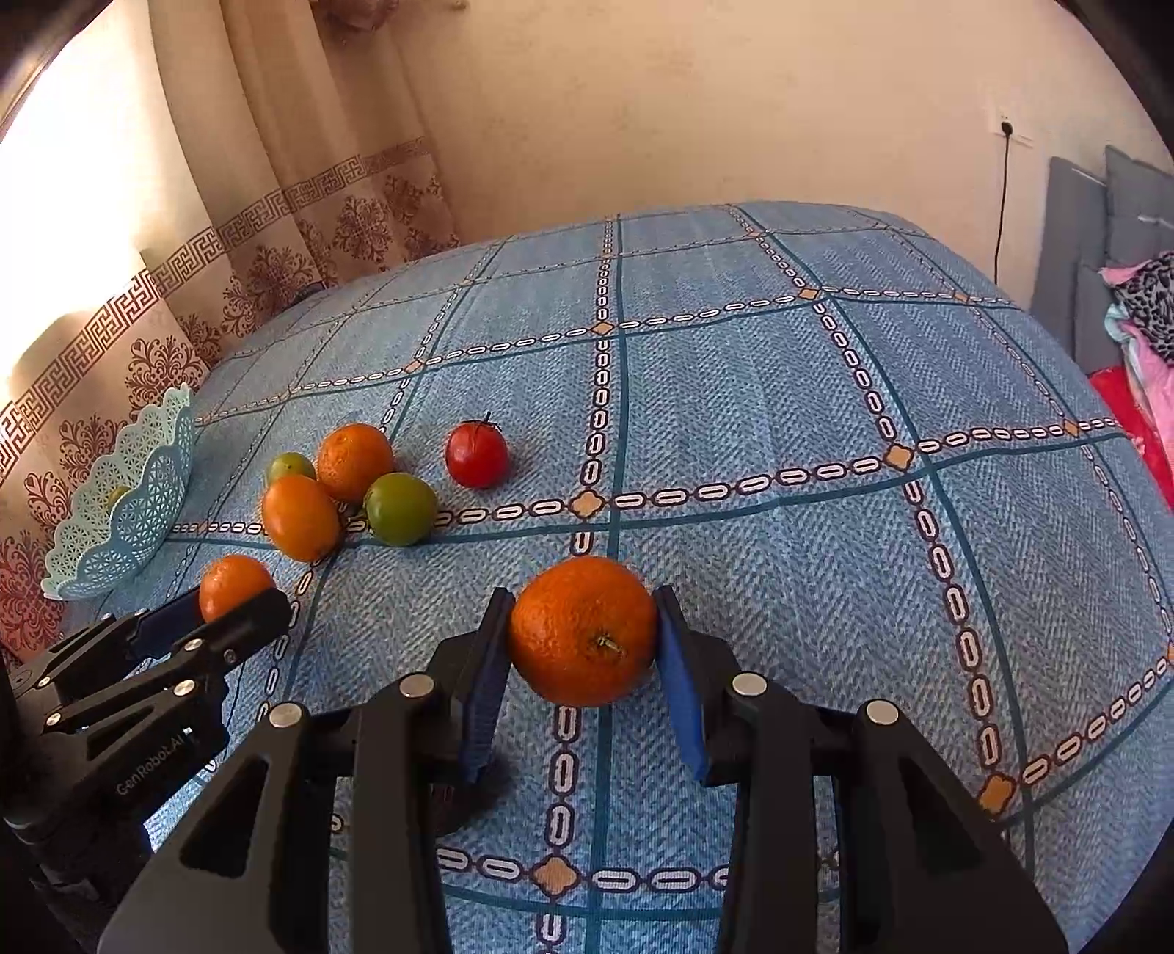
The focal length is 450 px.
Operator: Imagine wiping the image blank with a sideways stroke beginning at the right border. Does the blue checked cloth at [792, 412] vanish ahead of the centre point?
Robot: yes
Operator: Would pulling the blue checked cloth at [792, 412] to the right bring it closer to the centre of the photo?
Robot: no
